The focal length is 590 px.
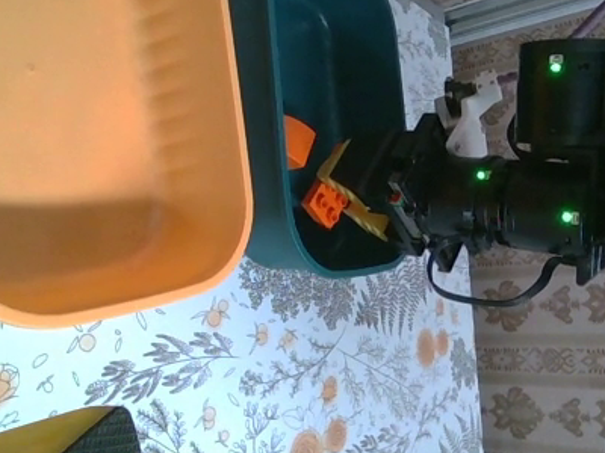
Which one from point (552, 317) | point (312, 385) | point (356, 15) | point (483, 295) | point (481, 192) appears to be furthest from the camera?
point (483, 295)

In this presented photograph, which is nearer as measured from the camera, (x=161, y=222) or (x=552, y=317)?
(x=161, y=222)

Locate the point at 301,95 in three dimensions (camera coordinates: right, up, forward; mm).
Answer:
(0, 107, 482)

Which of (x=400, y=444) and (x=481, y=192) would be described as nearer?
(x=481, y=192)

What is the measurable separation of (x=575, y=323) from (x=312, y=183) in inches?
17.23

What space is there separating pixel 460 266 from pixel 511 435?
0.247m

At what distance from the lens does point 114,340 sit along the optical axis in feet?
1.094

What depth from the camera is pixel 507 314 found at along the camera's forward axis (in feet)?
2.505

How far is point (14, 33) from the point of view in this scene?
0.301 metres

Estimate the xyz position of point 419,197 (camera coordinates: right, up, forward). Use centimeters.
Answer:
(7.6, 1.9, 37.6)

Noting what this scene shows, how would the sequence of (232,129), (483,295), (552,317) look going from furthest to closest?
1. (483,295)
2. (552,317)
3. (232,129)

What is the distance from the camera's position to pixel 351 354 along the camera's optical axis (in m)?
0.509

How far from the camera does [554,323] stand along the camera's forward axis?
2.381 feet

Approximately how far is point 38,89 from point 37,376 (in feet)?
0.467

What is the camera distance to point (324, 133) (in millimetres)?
502

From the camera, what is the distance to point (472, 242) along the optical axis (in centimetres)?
36.9

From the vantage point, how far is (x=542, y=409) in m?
0.733

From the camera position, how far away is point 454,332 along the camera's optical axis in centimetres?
67.8

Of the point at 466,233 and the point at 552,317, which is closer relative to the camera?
the point at 466,233

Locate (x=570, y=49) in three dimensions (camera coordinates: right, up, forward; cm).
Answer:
(14.6, 9.7, 30.5)

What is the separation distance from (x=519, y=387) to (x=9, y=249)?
0.658 m

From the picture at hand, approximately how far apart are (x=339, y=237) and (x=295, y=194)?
0.052 meters

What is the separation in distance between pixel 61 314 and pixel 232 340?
172 millimetres
